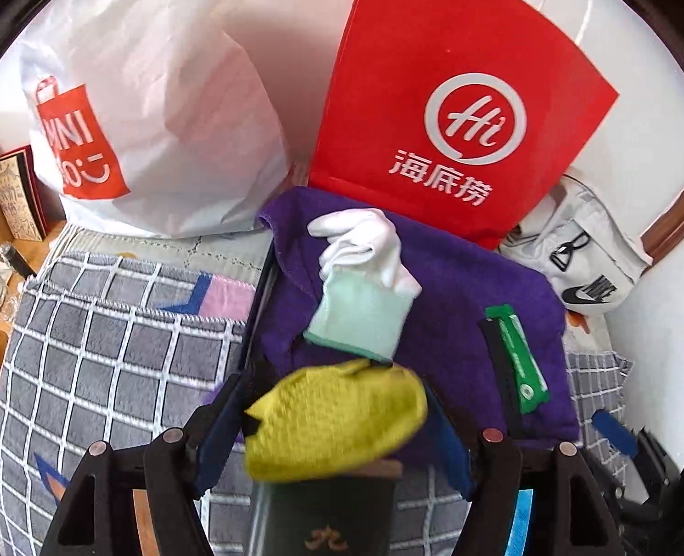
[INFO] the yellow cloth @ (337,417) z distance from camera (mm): 93
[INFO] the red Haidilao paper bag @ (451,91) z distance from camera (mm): 161
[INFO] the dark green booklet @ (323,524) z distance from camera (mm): 98
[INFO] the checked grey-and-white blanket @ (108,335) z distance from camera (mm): 164
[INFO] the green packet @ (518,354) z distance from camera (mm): 254
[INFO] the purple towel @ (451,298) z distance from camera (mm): 271
